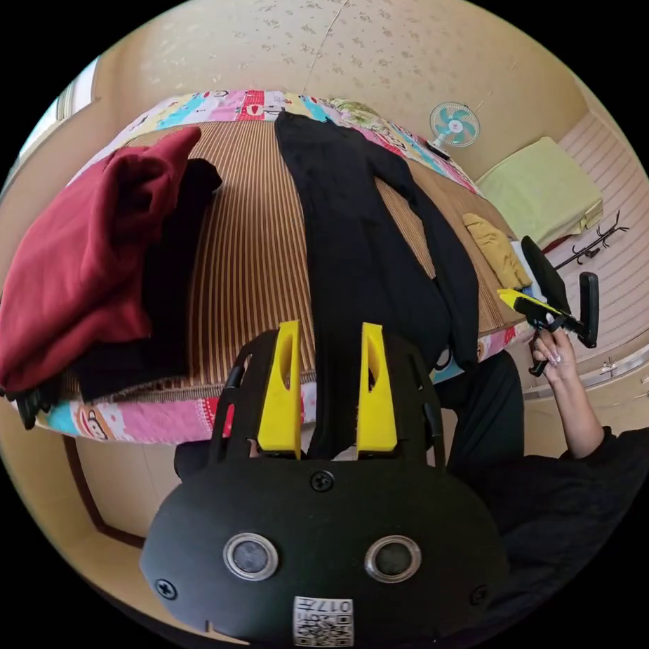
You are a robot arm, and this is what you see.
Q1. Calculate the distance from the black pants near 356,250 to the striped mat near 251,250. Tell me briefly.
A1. Best guess: 15.2 centimeters.

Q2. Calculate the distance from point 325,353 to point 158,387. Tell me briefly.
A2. Best guess: 18.9 centimeters.

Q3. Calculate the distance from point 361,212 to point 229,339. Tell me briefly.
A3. Best guess: 30.1 centimeters.

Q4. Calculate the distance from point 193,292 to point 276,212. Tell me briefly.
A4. Best guess: 17.6 centimeters.

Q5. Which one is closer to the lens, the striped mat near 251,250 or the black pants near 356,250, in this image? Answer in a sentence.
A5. I'd say the striped mat.

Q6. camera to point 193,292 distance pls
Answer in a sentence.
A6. It's 20.3 centimeters away.

